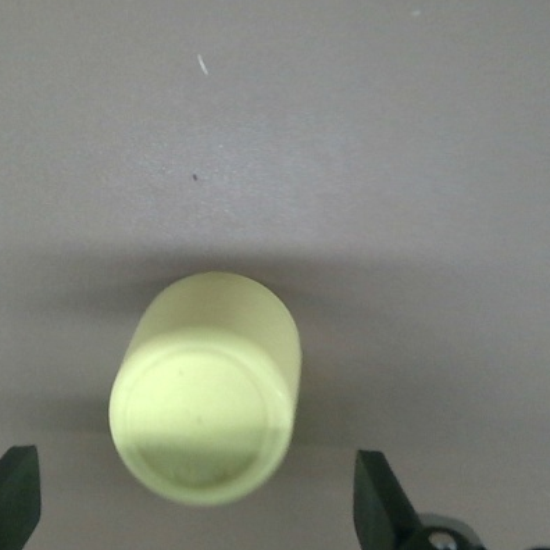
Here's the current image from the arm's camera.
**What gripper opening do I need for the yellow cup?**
My estimate is 55 millimetres.

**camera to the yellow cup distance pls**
The camera is 162 millimetres from the yellow cup.

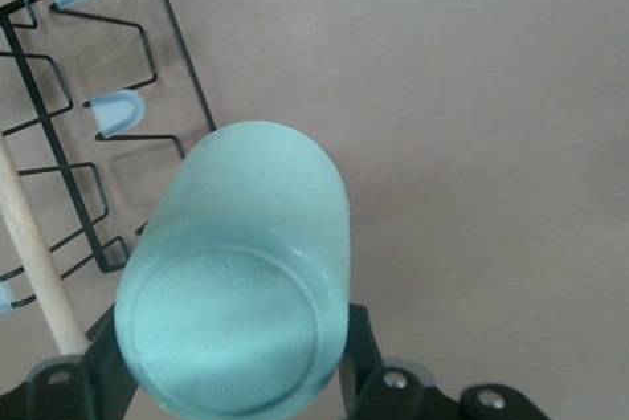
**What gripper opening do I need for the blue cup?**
My estimate is 53 millimetres.

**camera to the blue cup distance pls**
The camera is 115 millimetres from the blue cup.

